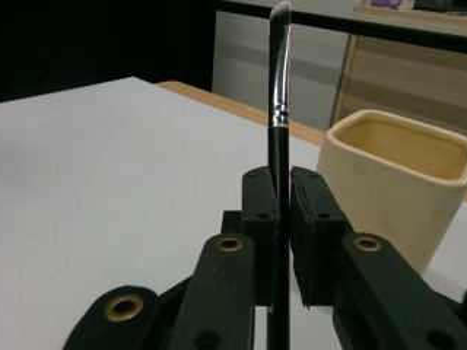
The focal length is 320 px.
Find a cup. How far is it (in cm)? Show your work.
Location: (396, 166)
Edges: (324, 141), (456, 212)
Size in pixels = √((456 − 324)² + (212 − 141)²) = 150 px
Physical size ≈ 7.9 cm
Depth = focal length × physical size ÷ size in pixels = 320 × 7.9 ÷ 150 = 16.9 cm
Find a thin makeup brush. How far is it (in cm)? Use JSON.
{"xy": [278, 311], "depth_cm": 8.1}
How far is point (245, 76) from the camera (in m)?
1.727
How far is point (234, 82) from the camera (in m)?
1.795
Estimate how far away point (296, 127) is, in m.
0.518
